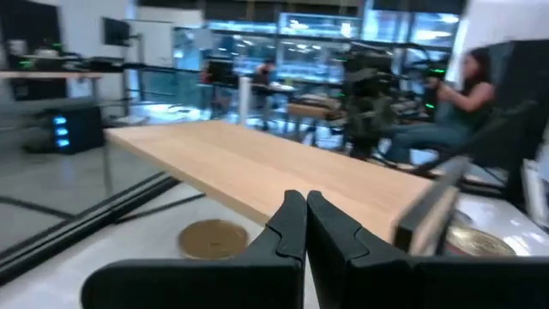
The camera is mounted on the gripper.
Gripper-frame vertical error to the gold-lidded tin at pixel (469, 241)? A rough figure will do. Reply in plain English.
Approximately 19 centimeters down.
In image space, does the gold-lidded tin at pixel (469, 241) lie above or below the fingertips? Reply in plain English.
The gold-lidded tin at pixel (469, 241) appears below the fingertips in the picture.
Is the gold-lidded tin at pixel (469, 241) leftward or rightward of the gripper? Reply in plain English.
The answer is right.
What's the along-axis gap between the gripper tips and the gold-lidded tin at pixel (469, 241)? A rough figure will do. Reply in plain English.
I'd say 23 centimeters.
